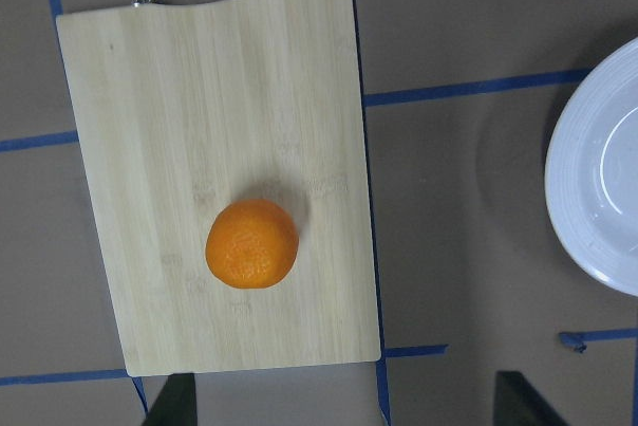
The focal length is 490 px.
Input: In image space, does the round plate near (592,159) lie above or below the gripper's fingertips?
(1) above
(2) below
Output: 1
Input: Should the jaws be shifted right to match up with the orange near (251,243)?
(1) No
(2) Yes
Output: 1
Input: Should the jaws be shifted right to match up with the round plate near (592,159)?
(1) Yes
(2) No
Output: 1
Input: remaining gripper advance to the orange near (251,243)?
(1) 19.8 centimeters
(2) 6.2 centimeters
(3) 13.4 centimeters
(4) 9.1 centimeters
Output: 1
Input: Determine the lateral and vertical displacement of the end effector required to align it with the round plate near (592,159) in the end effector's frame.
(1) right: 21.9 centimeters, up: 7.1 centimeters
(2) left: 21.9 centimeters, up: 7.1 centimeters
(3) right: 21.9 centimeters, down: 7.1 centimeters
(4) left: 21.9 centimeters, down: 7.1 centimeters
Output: 1
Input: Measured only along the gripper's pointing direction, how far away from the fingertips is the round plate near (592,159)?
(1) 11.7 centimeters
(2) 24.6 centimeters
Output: 2
